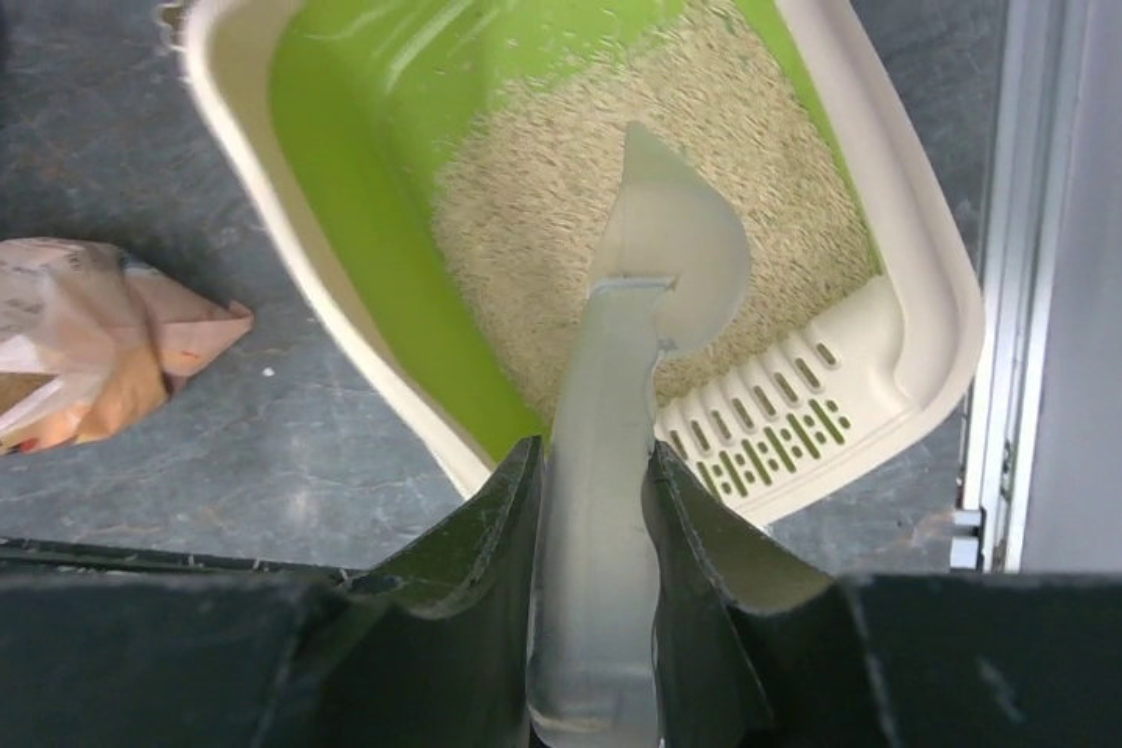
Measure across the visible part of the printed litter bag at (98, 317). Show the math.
Actual size ~ 12.6 cm
Endpoints: (98, 243), (98, 438)
Apparent size = 438 - 243 = 195 px
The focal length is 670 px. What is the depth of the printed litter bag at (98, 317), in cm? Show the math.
Distance from the camera = focal length * actual size / apparent size = 670 * 12.6 / 195 = 43.3 cm
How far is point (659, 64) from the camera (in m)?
0.38
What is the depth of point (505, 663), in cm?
8.3
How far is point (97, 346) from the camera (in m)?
0.41
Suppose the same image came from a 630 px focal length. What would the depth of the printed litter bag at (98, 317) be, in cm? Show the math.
Distance from the camera = focal length * actual size / apparent size = 630 * 12.6 / 195 = 40.7 cm
